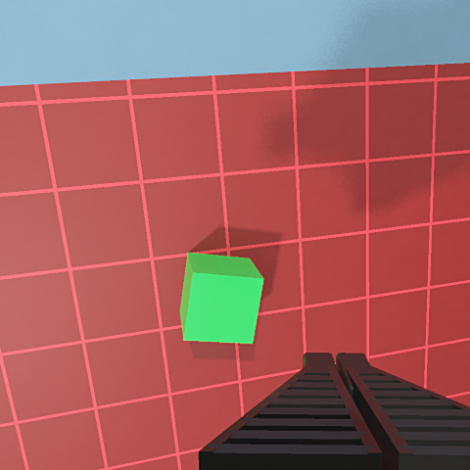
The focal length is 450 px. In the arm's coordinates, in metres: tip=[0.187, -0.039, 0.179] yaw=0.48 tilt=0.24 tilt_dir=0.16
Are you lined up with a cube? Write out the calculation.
Cube: pixel (219, 299)
Going straight down, the gripper lands at: (261, 275)
Error right in the picture ≈ -0.023 m
Error up in the picture ≈ 0.002 m
Picture right, in the arm's axes = (cos(yaw), sin(yaw)) = (cos(0.48), sin(0.48)) = (0.887, 0.462)
Picture up, in the arm's axes = (-sin(yaw), cos(yaw)) = (-0.462, 0.887)
Move = error right × picture right + error up × picture up = -0.023 × (0.887, 0.462) + 0.002 × (-0.462, 0.887) = (-0.021, -0.009) m
Goal = tip + move = (0.187, -0.039) + (-0.021, -0.009) = (0.166, -0.048) m
Distance to move = √((-0.021)² + (-0.009)²) = 0.023 m
Lined up (within 0.02 m)? 0.023 ≥ 0.02, so no
